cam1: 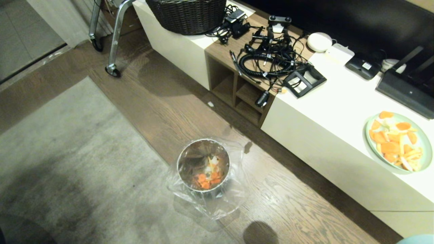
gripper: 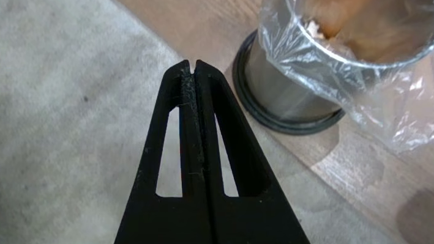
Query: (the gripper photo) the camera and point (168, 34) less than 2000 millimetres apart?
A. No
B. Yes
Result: B
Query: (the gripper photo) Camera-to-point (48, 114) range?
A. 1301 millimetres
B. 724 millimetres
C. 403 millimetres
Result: B
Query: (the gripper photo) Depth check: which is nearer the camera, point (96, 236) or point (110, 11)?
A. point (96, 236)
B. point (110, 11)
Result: A
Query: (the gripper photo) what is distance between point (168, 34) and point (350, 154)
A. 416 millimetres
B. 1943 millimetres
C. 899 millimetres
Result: A
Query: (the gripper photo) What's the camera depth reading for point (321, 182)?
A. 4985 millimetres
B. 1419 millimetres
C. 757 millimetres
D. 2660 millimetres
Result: C
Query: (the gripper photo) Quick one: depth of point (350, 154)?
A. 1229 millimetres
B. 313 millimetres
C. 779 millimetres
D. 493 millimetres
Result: C
